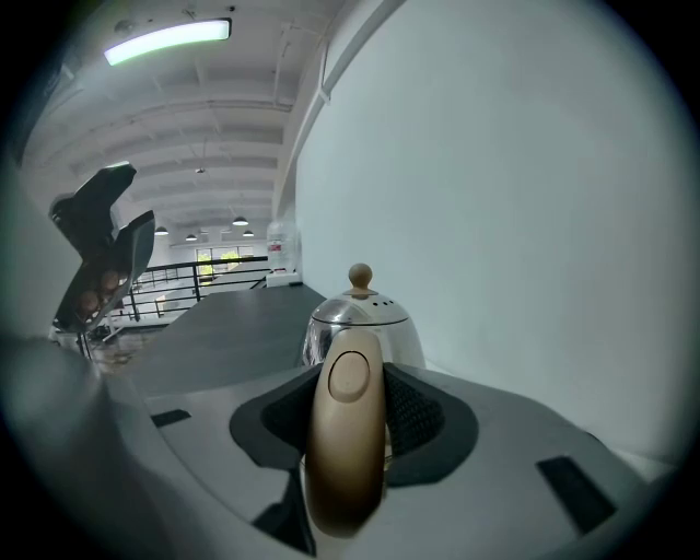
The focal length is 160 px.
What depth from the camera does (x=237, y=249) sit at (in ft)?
17.107

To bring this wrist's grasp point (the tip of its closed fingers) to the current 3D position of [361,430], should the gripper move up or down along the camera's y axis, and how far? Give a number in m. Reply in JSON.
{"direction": "down", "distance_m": 0.020}

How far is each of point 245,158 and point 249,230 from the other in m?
2.650

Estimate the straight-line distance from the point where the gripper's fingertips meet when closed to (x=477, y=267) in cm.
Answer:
27.2

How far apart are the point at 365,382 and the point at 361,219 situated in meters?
0.555

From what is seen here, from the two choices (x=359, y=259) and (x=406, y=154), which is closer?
(x=406, y=154)

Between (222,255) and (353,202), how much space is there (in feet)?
20.736

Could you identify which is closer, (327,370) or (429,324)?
(327,370)

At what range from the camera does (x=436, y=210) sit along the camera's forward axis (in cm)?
29.8

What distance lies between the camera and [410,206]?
35.9 cm

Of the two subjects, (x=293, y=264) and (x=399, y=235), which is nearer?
(x=399, y=235)

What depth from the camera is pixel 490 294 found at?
22.0cm

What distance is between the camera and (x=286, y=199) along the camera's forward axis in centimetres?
301.2

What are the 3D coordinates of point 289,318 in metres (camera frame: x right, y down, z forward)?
(-0.255, 0.150, 0.663)

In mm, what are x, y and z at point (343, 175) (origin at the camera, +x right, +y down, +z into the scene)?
(-25, -478, 651)

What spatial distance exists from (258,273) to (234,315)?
2233 millimetres

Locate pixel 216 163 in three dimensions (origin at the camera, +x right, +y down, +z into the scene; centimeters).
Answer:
(-342.2, -307.6, 294.2)

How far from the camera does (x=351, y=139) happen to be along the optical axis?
22.37 inches

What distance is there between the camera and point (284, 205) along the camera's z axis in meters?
3.390

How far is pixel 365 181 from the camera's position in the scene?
1.683 feet

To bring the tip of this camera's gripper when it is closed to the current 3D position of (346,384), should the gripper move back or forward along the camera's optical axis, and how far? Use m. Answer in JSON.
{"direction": "back", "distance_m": 0.027}

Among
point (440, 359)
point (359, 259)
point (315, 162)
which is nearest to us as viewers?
point (440, 359)

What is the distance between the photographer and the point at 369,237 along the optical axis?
20.70 inches

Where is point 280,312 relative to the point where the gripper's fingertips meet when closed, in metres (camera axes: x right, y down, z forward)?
(-0.321, 0.085, 0.635)

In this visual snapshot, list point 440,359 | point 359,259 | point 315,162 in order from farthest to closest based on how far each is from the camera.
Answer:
point 315,162 > point 359,259 > point 440,359

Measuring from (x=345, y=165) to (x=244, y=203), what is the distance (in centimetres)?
597.7

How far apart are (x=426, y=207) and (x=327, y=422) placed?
15.30 inches
